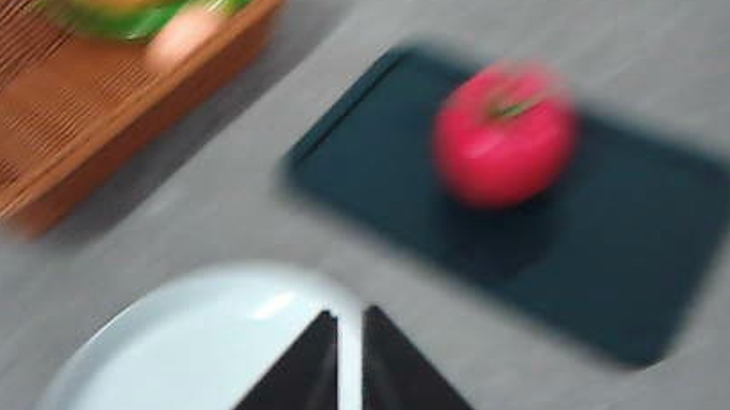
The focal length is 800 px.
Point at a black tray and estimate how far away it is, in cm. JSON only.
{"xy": [654, 254], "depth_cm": 46.7}
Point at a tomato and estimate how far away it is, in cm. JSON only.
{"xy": [506, 136], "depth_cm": 45.9}
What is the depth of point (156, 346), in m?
0.459
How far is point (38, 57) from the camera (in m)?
0.638
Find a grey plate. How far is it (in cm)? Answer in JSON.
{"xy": [156, 401], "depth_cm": 43.7}
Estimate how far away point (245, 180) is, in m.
0.546
